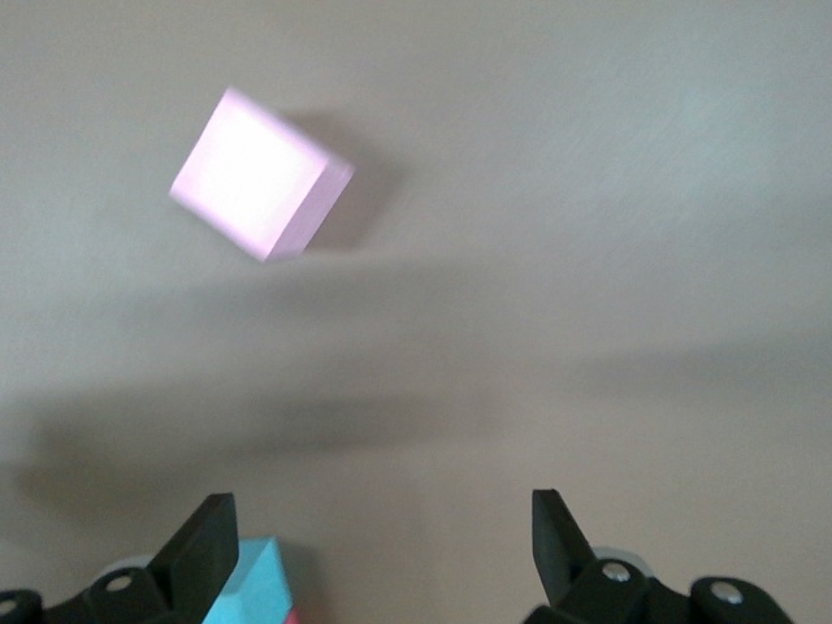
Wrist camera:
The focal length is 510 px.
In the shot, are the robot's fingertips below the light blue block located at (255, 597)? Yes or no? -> no
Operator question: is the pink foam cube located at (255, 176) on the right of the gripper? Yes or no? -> no
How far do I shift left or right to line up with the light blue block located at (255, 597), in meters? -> left 0.096
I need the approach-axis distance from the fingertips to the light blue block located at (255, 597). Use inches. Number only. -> 6.0
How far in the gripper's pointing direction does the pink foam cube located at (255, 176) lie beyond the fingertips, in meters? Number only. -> 0.104
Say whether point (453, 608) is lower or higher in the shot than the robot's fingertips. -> lower
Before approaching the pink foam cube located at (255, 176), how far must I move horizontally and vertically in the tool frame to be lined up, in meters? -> left 0.071 and up 0.118
